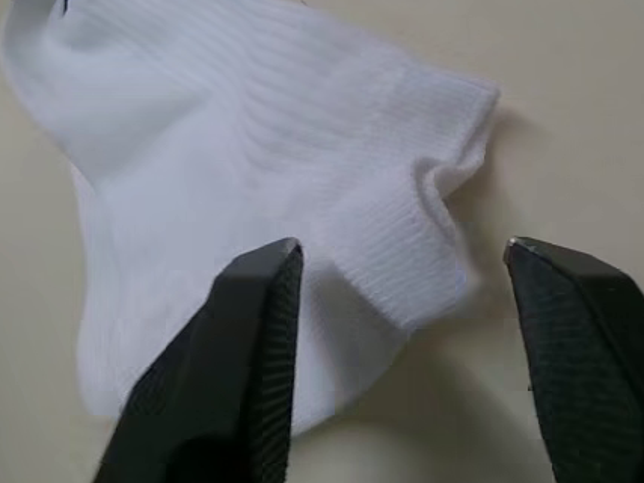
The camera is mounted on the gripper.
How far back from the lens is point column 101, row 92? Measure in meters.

About 0.187 meters

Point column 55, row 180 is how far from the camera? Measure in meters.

About 0.206 meters

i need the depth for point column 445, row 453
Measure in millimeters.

About 112 millimeters

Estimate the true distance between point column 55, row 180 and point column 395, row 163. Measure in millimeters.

About 141 millimeters

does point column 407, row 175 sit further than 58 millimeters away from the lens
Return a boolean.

True

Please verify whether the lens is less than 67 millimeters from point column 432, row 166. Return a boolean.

False

